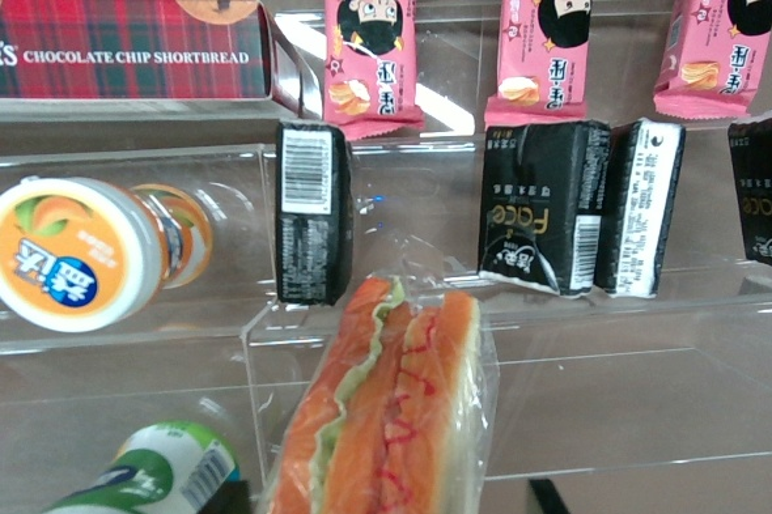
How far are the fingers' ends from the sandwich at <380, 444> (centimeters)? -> approx. 2.6 cm
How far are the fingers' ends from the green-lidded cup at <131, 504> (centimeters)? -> approx. 8.1 cm
